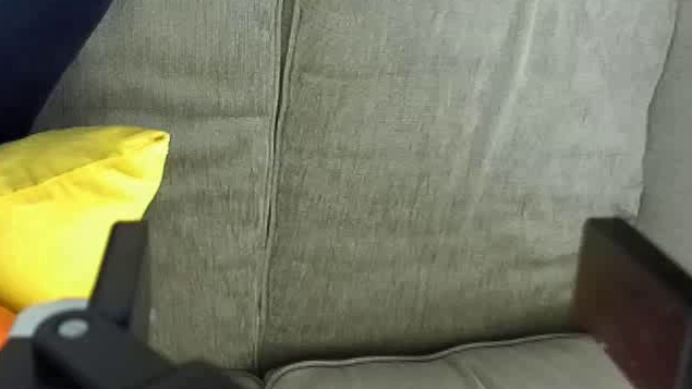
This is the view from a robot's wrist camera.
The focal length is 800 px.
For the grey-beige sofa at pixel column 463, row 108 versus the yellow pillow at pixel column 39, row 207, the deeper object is the grey-beige sofa.
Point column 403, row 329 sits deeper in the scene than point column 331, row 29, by 0.178 meters.
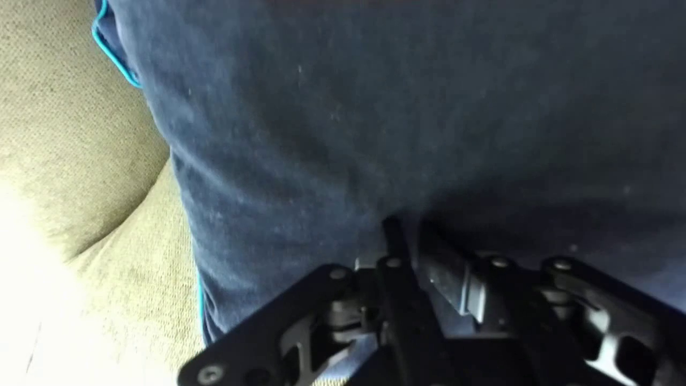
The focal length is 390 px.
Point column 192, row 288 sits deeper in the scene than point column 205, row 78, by 0.206 meters.
